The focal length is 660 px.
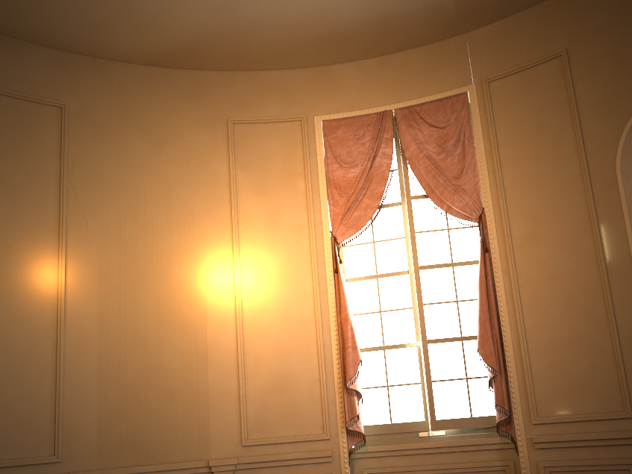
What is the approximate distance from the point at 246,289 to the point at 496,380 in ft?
7.00

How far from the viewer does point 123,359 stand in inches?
201

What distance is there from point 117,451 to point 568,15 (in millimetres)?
4821

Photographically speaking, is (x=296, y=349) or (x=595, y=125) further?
(x=296, y=349)

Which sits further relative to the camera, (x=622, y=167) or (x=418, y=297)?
(x=418, y=297)

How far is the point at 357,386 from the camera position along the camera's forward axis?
5.25 m

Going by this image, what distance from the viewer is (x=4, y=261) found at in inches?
192

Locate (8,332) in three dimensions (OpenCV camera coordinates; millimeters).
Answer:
(-2206, 687, 4767)

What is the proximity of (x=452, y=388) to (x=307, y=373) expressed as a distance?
1172 millimetres

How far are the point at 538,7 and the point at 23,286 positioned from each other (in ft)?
15.0

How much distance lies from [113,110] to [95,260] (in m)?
1.32

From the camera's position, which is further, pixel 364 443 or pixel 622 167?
pixel 364 443

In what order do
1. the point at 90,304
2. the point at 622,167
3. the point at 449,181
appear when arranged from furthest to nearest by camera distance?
1. the point at 449,181
2. the point at 90,304
3. the point at 622,167

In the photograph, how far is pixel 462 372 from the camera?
17.3 ft

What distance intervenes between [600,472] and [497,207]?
6.85ft

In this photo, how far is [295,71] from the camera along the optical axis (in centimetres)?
612

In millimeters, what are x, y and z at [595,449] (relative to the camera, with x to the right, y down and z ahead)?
(1950, 1485, 4532)

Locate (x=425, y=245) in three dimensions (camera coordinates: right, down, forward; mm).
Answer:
(928, 70, 5579)

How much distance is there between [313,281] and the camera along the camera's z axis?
5.57 m

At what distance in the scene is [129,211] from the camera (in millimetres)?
5474

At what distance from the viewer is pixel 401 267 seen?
5688 mm

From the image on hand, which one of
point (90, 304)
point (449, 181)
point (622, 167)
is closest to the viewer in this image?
point (622, 167)

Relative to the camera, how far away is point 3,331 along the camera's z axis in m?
4.75
